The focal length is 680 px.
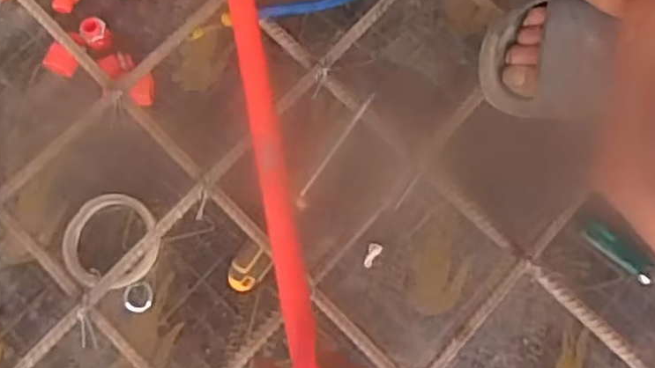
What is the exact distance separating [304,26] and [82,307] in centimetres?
35.8

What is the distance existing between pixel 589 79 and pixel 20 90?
1.873 feet

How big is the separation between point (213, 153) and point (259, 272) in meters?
0.13

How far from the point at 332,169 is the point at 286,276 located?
0.14m

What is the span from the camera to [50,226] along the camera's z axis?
72.6 centimetres

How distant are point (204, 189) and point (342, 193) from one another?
0.14 meters

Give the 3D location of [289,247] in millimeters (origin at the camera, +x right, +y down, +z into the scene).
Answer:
(-34, 52, 600)

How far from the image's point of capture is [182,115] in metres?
0.71

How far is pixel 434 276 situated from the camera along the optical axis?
0.70m

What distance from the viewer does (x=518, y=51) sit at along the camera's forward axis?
2.134 feet

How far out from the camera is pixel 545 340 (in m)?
0.70

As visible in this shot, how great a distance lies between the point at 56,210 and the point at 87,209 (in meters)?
0.07

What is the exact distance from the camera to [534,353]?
27.37 inches

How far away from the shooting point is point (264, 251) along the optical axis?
0.66 metres

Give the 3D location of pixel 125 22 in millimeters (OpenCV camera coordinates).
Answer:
(-225, -181, 737)

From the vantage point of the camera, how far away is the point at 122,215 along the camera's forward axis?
69.5 cm

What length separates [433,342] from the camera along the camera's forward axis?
687 millimetres

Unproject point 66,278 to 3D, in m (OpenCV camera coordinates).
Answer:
(-0.240, 0.084, 0.636)
